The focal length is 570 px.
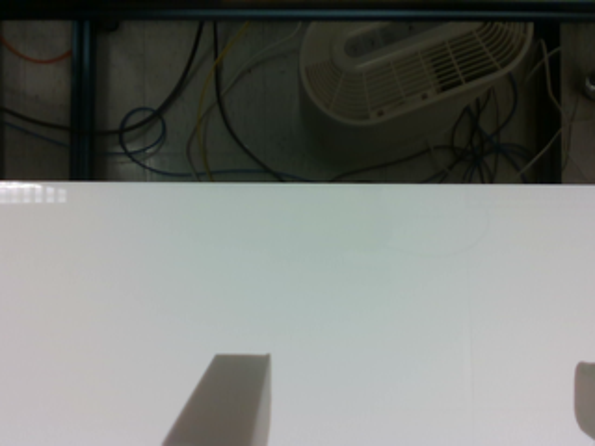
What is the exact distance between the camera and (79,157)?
1.445 meters

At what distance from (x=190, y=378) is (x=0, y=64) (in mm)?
1346

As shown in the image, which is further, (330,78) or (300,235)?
(330,78)

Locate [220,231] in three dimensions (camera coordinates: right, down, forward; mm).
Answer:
(-63, 8, 462)

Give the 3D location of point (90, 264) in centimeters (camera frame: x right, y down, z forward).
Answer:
(-16.7, 3.4, 46.0)

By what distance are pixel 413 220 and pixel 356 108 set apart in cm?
59.4

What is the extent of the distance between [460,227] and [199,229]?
211mm

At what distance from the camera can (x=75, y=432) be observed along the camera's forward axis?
44.4cm

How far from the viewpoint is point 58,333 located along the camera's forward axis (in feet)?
1.484

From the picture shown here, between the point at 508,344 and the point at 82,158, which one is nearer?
the point at 508,344

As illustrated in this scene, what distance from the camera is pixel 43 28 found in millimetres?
1485

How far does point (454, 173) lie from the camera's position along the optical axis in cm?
144.8

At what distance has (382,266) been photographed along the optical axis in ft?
1.506

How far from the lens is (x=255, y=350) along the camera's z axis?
44.2 cm

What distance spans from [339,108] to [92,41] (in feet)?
2.611

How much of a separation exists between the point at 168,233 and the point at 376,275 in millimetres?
172

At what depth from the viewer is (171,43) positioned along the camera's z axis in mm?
1483

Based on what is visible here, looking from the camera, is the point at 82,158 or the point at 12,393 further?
the point at 82,158

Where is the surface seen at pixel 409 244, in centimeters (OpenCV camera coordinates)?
(9.0, 1.8, 46.2)

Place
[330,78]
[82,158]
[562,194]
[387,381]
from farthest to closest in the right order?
[82,158], [330,78], [562,194], [387,381]

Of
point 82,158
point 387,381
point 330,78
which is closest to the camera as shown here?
point 387,381

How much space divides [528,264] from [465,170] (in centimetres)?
102.9

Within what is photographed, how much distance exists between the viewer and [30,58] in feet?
4.857
